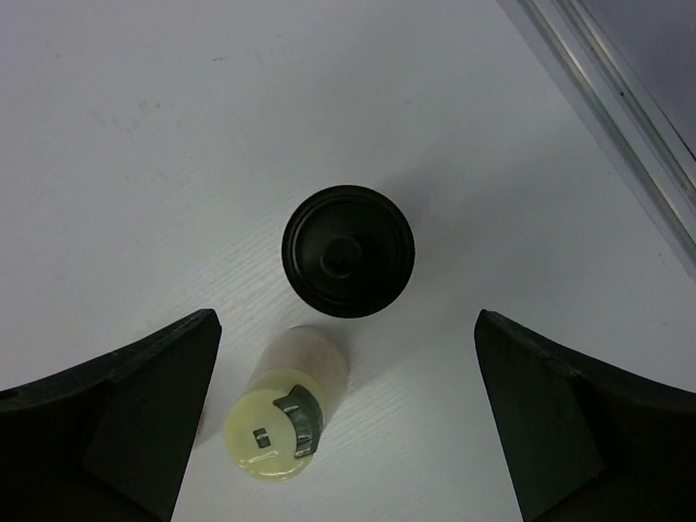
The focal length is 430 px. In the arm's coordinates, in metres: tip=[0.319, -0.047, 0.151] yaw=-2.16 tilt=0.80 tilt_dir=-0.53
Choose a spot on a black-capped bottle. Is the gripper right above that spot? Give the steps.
Black-capped bottle: pixel (349, 252)
Spot straight below the gripper: (351, 301)
Error right in the picture ≈ -0.001 m
Error up in the picture ≈ 0.021 m
Picture right, in the arm's axes = (cos(yaw), sin(yaw)) = (cos(-2.16), sin(-2.16)) = (-0.556, -0.831)
Picture up, in the arm's axes = (-sin(yaw), cos(yaw)) = (0.831, -0.556)
Move = error right × picture right + error up × picture up = -0.001 × (-0.556, -0.831) + 0.021 × (0.831, -0.556) = (0.018, -0.011) m
Target = tip + move = (0.319, -0.047) + (0.018, -0.011) = (0.337, -0.058) m
Distance to move = √(0.018² + (-0.011)²) = 0.021 m
Lined up (within 0.02 m)? 0.021 ≥ 0.02, so no
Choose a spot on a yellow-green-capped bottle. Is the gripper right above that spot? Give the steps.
Yellow-green-capped bottle: pixel (284, 419)
Spot straight below the gripper: (351, 301)
Error right in the picture ≈ -0.033 m
Error up in the picture ≈ -0.057 m
Picture right, in the arm's axes = (cos(yaw), sin(yaw)) = (cos(-2.16), sin(-2.16)) = (-0.556, -0.831)
Picture up, in the arm's axes = (-sin(yaw), cos(yaw)) = (0.831, -0.556)
Move = error right × picture right + error up × picture up = -0.033 × (-0.556, -0.831) + (-0.057) × (0.831, -0.556) = (-0.029, 0.059) m
Target = tip + move = (0.319, -0.047) + (-0.029, 0.059) = (0.290, 0.012) m
Distance to move = √((-0.029)² + 0.059²) = 0.066 m
Lined up (within 0.02 m)? 0.066 ≥ 0.02, so no
